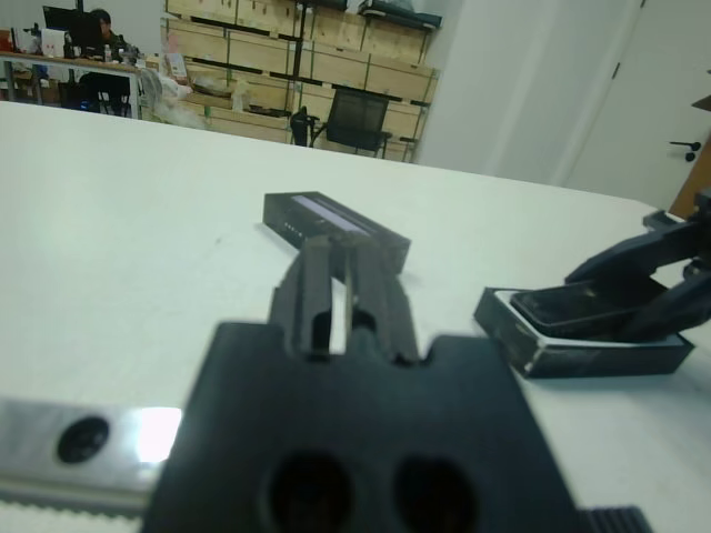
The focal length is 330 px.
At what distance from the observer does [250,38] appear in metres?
2.358

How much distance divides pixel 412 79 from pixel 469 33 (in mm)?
473

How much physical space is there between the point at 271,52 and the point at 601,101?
2.366 metres

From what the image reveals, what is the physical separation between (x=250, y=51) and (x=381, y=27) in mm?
981

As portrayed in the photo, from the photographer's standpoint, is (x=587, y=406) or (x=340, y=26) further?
(x=340, y=26)

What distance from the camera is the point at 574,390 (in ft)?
0.513

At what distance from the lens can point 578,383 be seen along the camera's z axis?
0.161 metres

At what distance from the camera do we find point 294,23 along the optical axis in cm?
237.2

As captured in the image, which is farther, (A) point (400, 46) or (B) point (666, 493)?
(A) point (400, 46)

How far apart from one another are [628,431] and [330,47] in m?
2.861

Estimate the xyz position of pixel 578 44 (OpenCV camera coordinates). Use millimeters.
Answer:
(1563, -1467, 2092)

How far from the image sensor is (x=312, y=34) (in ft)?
7.922

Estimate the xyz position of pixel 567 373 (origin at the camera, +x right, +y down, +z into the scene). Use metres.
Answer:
(0.113, 0.052, 0.161)

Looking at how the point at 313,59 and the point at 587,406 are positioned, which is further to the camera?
the point at 313,59

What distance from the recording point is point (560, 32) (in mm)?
2068

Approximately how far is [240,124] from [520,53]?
6.600 feet

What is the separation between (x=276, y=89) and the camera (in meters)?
2.503

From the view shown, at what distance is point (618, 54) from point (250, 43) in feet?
8.282

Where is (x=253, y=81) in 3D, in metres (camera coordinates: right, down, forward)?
(-0.646, -1.420, 2.475)

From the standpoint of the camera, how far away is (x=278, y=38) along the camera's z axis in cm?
236.7

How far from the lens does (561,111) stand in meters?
2.279
